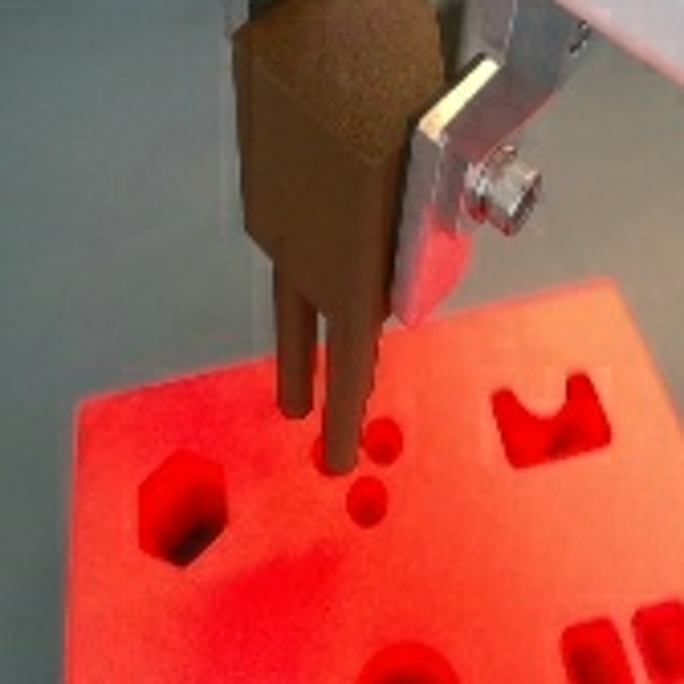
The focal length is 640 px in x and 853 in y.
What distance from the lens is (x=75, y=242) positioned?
361 millimetres

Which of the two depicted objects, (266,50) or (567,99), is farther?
(567,99)

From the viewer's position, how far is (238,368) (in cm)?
26.0

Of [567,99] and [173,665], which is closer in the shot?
[173,665]

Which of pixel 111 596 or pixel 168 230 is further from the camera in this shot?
pixel 168 230

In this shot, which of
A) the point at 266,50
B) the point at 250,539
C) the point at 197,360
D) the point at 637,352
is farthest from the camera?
the point at 197,360

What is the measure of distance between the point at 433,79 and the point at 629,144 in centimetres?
32.0

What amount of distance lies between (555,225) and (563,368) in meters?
0.123

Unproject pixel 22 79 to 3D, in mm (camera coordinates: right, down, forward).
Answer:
(-225, -139, 433)

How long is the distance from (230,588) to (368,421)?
7.0cm

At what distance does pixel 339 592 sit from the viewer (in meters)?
0.218

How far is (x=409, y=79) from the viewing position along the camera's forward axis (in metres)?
0.120

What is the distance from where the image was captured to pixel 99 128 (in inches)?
16.03

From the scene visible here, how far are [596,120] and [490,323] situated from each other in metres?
0.193

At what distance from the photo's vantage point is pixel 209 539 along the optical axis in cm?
27.2

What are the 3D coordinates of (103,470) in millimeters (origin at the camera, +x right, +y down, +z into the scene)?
(-91, 37, 239)

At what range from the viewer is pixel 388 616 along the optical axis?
21.4 cm

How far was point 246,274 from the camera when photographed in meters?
0.349

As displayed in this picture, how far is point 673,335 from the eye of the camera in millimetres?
329

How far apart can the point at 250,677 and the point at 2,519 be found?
0.491ft

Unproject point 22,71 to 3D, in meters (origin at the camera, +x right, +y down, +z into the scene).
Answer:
(-0.227, -0.144, 0.437)

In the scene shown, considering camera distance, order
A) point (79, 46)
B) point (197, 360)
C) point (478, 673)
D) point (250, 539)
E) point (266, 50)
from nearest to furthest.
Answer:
point (266, 50), point (478, 673), point (250, 539), point (197, 360), point (79, 46)

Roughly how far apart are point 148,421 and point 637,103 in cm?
33.9
